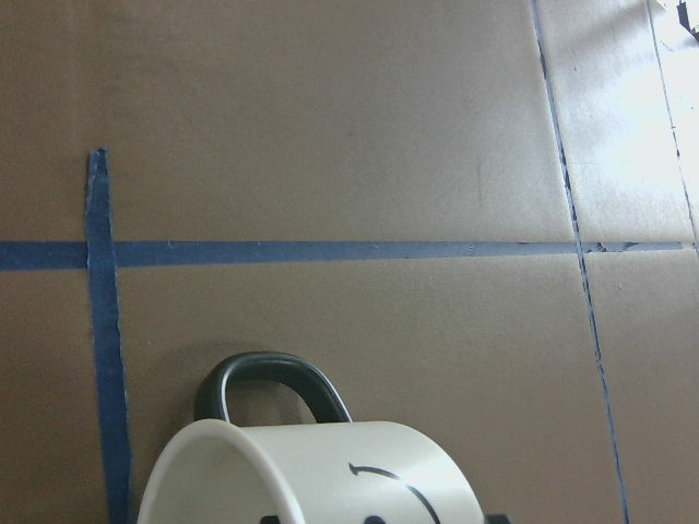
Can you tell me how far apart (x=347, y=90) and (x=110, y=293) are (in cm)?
17.0

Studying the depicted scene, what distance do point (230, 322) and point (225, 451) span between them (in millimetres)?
57

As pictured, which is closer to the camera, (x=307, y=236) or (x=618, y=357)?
(x=307, y=236)

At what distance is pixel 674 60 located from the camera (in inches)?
30.88

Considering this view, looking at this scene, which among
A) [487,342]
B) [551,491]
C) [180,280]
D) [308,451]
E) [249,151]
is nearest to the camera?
[308,451]

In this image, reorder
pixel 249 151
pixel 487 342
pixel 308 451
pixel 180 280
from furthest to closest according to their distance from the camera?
pixel 487 342, pixel 249 151, pixel 180 280, pixel 308 451

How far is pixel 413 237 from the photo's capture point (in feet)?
0.990

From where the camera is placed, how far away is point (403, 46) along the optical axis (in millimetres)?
325

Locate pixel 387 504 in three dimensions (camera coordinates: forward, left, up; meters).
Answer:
(0.149, -0.011, -0.071)

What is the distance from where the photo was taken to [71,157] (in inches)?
7.19

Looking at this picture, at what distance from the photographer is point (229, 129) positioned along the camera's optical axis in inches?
9.00

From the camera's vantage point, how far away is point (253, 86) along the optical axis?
241 millimetres

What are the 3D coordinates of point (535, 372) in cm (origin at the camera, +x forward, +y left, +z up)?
(36.9, -13.5, -7.9)

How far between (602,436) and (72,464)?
40.4 centimetres

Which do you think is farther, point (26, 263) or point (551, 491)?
point (551, 491)

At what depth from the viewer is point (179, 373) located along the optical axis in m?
0.196

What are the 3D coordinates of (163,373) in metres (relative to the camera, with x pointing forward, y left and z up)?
(0.192, 0.071, -0.042)

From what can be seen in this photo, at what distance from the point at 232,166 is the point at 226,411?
106mm

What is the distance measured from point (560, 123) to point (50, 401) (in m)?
0.452

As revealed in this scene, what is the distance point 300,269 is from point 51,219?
106 mm

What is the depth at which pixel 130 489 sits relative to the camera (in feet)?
0.583

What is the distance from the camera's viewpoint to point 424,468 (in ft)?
0.560

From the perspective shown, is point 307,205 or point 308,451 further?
point 307,205
